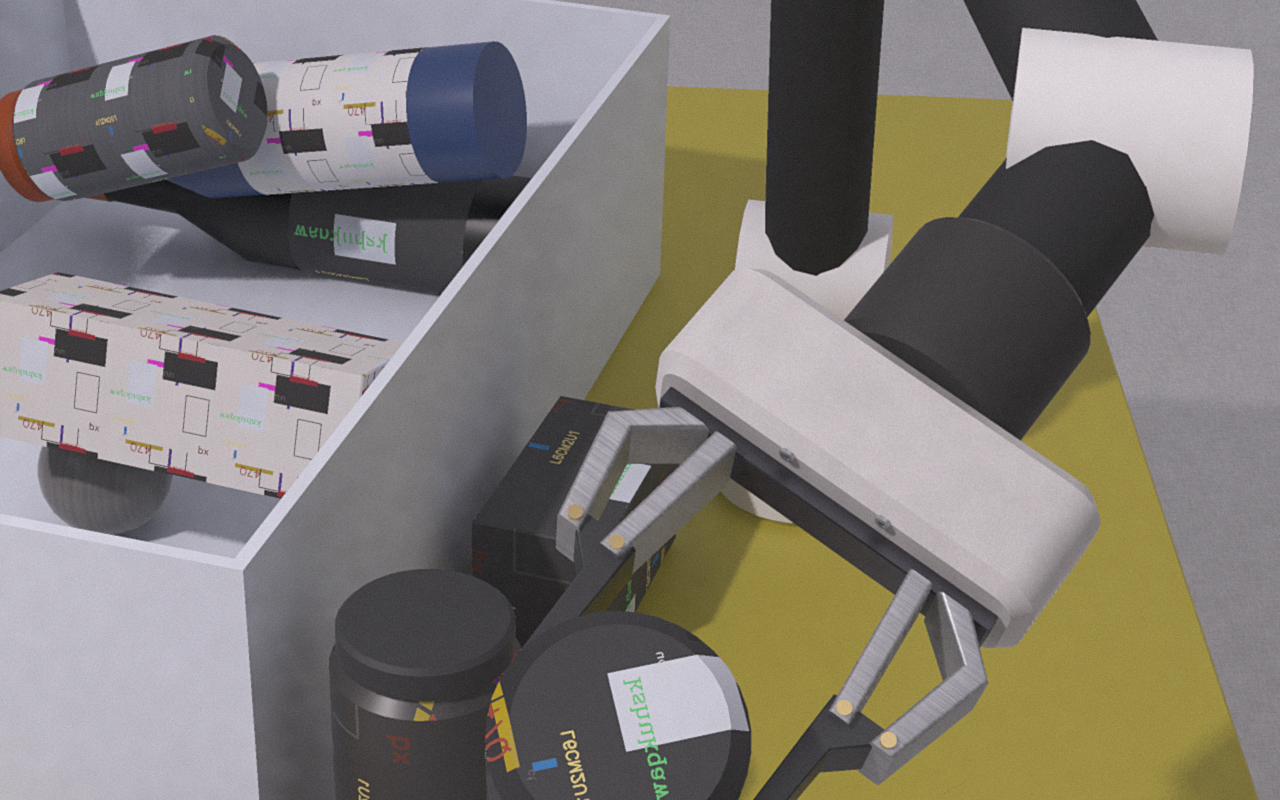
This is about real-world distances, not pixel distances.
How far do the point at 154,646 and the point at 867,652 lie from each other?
31.8 cm

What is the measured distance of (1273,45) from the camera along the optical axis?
11.773 ft

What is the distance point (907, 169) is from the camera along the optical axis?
60.39 inches

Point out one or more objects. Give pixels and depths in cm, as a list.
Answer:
- jar [417, 685]: 80.1 cm

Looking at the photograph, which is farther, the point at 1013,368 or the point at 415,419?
the point at 415,419

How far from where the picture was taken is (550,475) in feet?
3.400

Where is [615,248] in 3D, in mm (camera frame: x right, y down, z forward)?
(-14, -86, 1256)

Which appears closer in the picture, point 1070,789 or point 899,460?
point 899,460

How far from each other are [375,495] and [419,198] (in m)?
0.410

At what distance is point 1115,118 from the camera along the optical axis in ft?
2.251

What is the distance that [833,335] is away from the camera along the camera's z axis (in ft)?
2.145

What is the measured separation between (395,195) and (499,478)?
0.879ft

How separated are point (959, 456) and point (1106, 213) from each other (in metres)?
0.099

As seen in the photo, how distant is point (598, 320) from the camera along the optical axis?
48.99 inches

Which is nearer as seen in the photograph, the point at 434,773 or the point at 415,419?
the point at 434,773

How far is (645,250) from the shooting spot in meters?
1.330

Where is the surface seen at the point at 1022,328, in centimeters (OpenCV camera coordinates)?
(11.3, -2.1, 65.2)

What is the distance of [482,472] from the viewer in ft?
3.504
